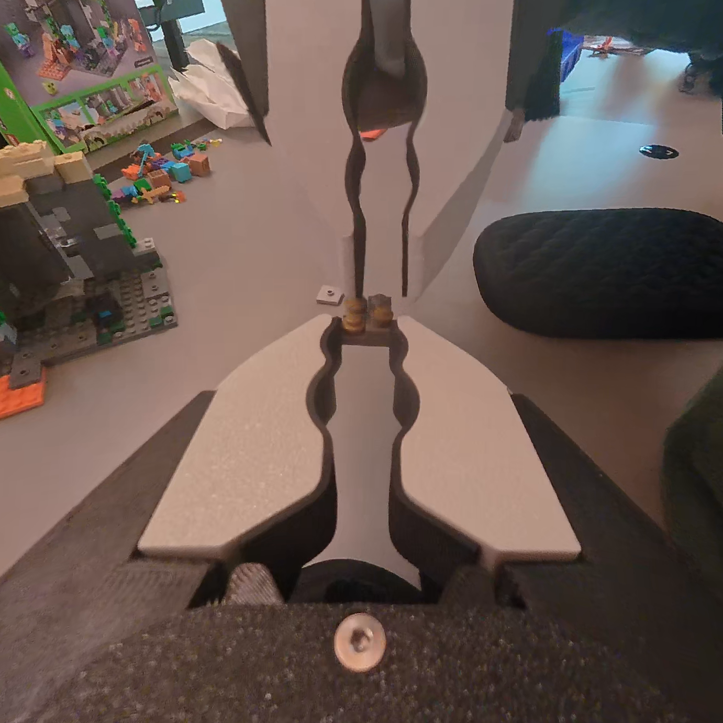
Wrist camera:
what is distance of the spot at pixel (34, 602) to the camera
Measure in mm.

roughly 57 mm

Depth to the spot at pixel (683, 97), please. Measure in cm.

roughly 52.3 cm

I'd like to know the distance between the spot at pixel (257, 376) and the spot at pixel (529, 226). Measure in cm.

roughly 27.6 cm

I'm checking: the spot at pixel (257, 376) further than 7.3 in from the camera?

no

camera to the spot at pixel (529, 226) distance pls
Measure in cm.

roughly 30.7 cm

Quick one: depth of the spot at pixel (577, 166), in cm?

roughly 41.1 cm

